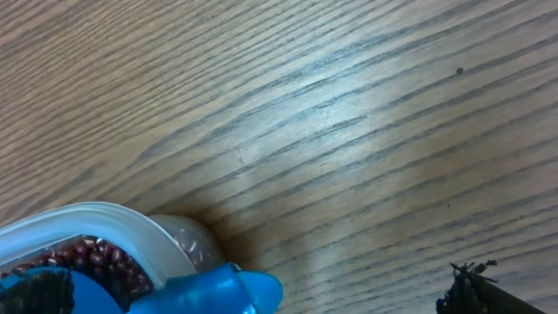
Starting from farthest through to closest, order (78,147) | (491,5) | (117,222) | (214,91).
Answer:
(78,147)
(214,91)
(491,5)
(117,222)

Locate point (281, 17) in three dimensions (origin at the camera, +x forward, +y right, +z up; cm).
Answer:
(18.2, 0.1, 6.6)

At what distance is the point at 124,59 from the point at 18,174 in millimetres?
102

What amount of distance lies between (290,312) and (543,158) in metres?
0.132

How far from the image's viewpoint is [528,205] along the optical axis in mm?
165

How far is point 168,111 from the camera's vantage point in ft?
0.658

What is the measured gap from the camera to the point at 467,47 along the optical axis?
165mm

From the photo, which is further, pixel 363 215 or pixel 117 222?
pixel 363 215

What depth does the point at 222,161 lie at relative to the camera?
0.643ft

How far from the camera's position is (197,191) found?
201mm

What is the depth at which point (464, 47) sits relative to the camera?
0.541 ft

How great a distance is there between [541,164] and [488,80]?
0.133ft

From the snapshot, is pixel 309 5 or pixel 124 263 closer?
pixel 124 263

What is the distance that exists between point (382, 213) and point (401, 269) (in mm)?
27

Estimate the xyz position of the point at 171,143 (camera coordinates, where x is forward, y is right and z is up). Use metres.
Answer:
(0.202, -0.057, 0.007)

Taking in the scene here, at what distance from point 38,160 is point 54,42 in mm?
70

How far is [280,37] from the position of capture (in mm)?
183

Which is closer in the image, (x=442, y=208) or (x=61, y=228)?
(x=61, y=228)

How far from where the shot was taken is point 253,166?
0.192 meters

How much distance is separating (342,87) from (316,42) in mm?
24

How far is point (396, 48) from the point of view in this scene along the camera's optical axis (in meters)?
0.171

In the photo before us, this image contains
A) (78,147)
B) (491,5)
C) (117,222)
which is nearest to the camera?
(117,222)

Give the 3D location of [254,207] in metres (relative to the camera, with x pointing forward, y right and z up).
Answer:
(0.194, -0.012, -0.025)
